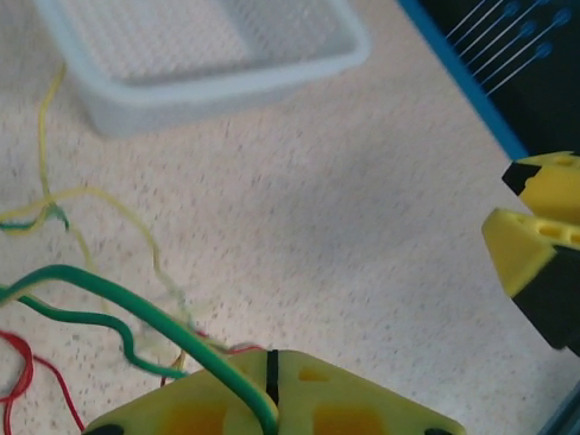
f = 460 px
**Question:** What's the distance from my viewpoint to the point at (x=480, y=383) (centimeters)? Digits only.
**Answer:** 43.3

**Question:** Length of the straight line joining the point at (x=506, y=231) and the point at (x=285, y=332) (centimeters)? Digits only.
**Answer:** 19.4

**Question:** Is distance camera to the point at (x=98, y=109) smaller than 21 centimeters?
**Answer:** No

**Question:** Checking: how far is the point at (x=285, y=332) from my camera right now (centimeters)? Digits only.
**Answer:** 36.5

